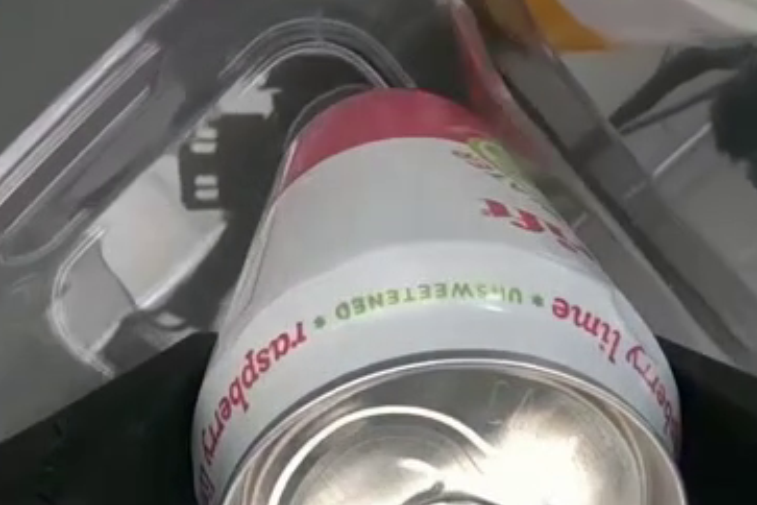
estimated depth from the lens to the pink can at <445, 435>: 8.2 cm
